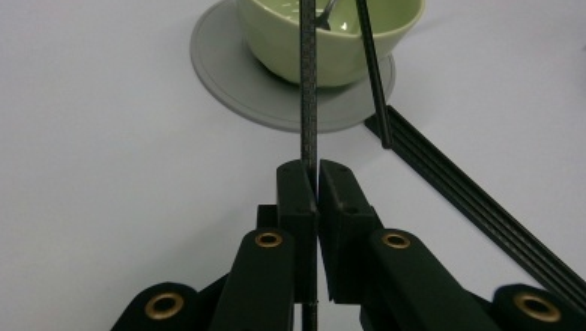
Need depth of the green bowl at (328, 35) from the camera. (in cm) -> 16.5 cm from the camera.
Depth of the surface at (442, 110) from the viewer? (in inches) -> Approximately 9.9 in.
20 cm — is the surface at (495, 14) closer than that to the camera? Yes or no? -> No.
